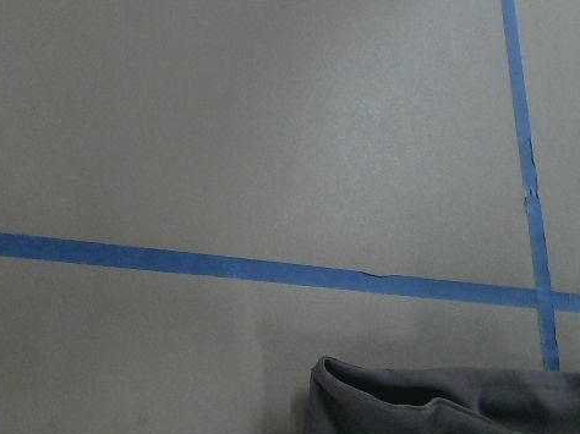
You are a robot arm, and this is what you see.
- How far does the camera sit from pixel (351, 313)? [centimeters]
- It's about 27.2 centimetres away.
- Pixel (446, 418) and pixel (351, 313): distance? [centimeters]
- About 6.1 centimetres.
- Estimate, in the real 3D scene, the distance from pixel (483, 144) to pixel (260, 125). [centimeters]
- Approximately 13.0 centimetres.
- Is pixel (446, 418) or pixel (260, 125) the nearer one?
- Closer: pixel (446, 418)
- Which is closer to where the photo was taken from, pixel (483, 144) or pixel (223, 334)?
- Pixel (223, 334) sits closer.
- Which one is less deep in the scene, pixel (526, 280) or pixel (192, 430)?
- Pixel (192, 430) is nearer.
- Estimate the distance that separates pixel (192, 430) and pixel (223, 334). [centimeters]
- About 4.1 centimetres apart.
